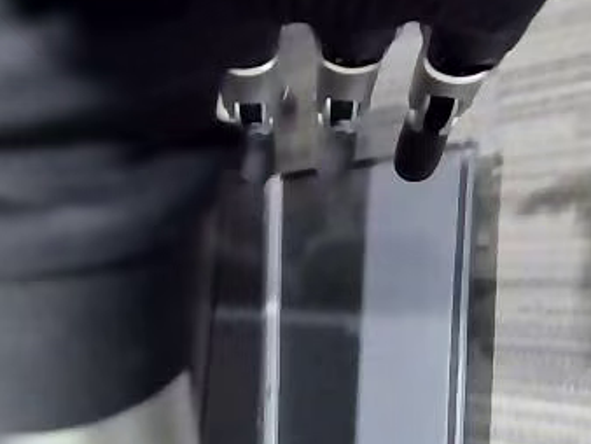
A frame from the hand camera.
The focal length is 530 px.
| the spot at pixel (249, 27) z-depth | 0.060 meters |
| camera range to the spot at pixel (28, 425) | 0.063 meters |
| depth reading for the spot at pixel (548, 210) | 0.605 meters |
